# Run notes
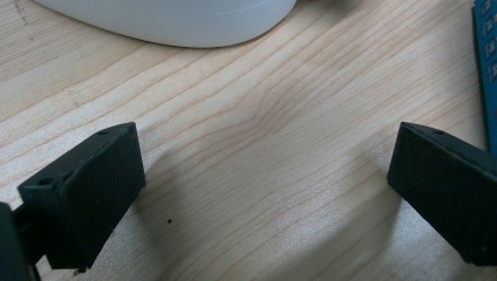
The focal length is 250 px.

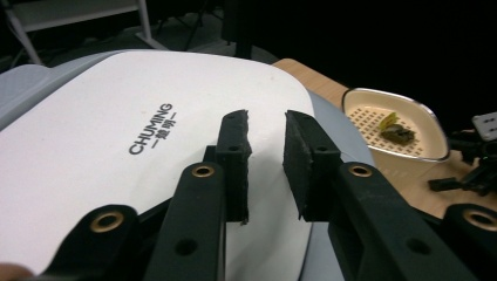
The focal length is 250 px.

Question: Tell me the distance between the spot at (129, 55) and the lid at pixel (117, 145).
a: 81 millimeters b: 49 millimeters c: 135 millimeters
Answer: a

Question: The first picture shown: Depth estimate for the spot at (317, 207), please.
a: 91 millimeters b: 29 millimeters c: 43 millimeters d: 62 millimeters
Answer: a

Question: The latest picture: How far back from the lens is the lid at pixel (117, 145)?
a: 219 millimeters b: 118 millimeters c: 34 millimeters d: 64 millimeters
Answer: b

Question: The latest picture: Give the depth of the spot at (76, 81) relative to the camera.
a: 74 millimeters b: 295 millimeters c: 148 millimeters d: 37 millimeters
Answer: c

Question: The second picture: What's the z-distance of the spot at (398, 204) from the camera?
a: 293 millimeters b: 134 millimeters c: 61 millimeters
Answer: c

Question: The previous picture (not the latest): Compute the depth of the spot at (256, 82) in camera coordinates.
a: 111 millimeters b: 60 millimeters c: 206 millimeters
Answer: a

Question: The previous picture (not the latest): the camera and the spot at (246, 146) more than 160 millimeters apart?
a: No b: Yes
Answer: a

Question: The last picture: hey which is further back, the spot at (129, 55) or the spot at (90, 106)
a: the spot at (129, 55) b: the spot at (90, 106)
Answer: a

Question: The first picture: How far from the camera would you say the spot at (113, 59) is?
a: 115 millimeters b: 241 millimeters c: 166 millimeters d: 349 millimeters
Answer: a

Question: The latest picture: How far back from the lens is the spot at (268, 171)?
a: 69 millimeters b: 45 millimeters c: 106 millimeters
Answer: c

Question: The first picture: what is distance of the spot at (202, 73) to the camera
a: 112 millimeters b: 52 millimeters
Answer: a

